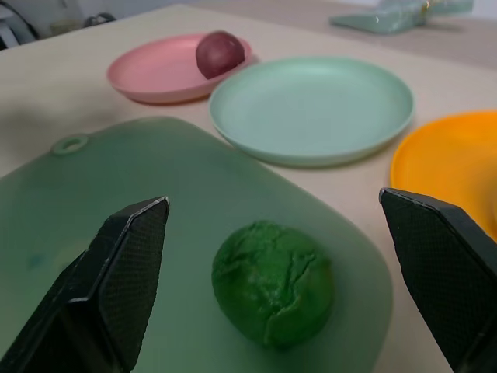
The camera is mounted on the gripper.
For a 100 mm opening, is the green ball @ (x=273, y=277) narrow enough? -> Yes.
